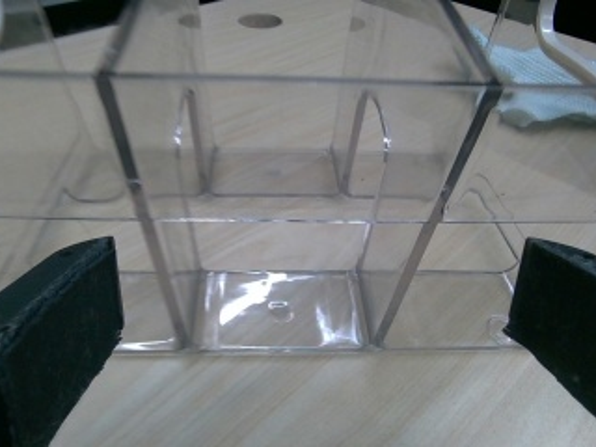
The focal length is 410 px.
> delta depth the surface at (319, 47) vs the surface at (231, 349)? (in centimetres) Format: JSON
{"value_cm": 23.3}
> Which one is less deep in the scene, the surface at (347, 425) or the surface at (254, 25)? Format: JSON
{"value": "surface at (347, 425)"}
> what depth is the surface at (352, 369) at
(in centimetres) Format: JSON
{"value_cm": 17.1}
